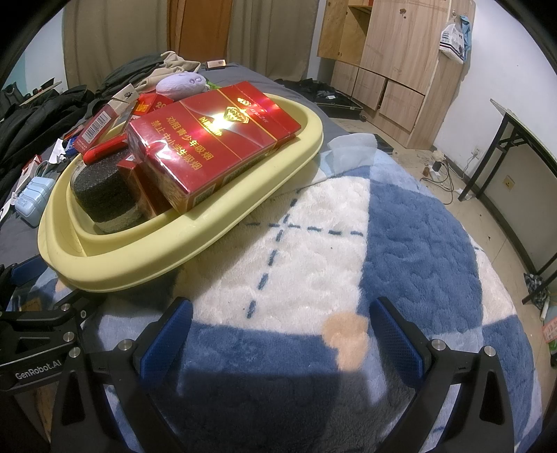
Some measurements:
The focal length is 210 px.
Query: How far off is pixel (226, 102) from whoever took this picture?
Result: About 0.113 meters from the camera.
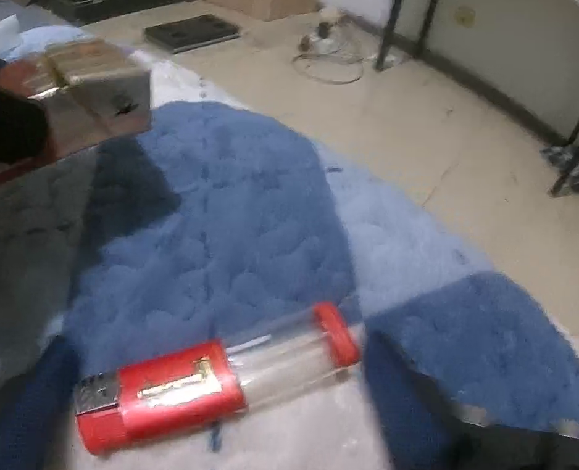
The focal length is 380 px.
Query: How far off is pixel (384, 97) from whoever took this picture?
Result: About 1.215 meters from the camera.
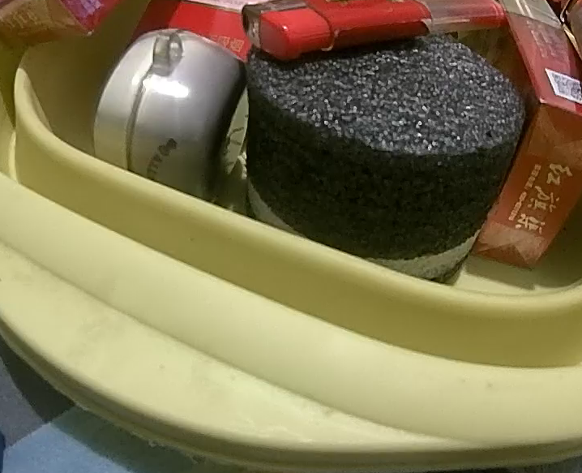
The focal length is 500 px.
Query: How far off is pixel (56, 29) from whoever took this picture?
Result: About 0.122 meters from the camera.
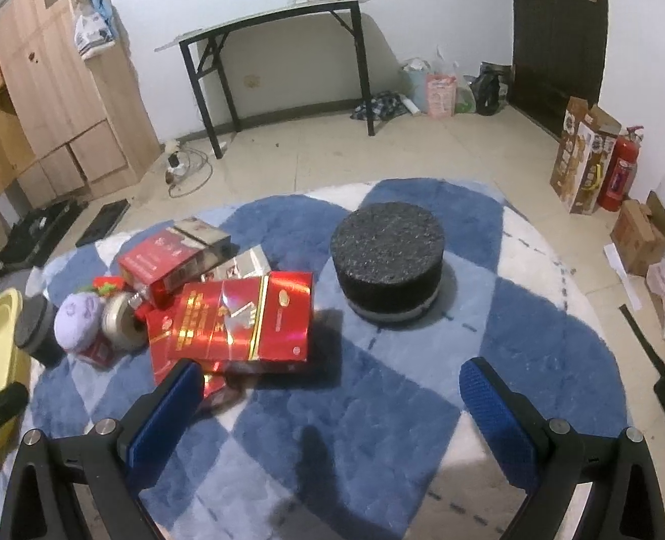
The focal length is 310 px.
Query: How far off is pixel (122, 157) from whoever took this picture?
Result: About 1.528 meters from the camera.
